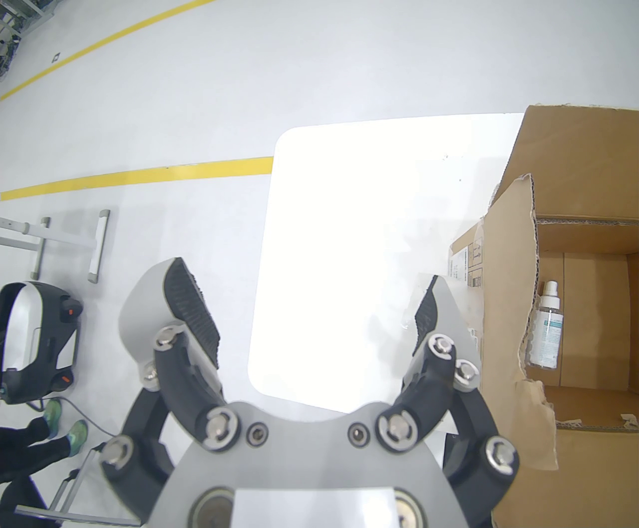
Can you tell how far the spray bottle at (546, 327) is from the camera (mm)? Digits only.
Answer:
348
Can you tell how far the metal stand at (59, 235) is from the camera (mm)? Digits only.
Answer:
1318
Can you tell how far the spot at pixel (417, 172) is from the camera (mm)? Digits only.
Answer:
469
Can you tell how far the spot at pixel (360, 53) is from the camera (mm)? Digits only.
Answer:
1249
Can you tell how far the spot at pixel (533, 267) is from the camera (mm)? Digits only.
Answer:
164
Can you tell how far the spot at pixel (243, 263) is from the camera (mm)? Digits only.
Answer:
1225
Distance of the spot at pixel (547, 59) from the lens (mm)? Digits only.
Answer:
1004
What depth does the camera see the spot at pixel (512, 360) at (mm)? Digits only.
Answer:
183
